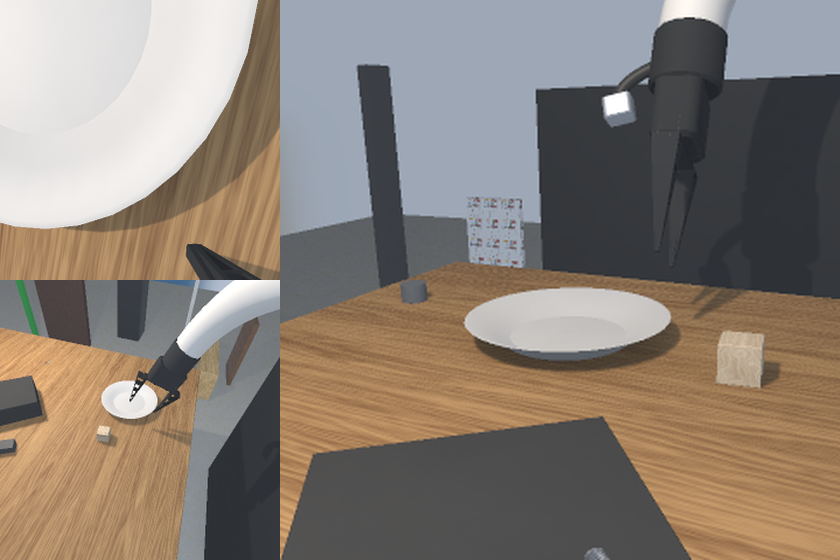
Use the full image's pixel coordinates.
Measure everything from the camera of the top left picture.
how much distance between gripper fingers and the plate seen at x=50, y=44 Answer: 106 mm
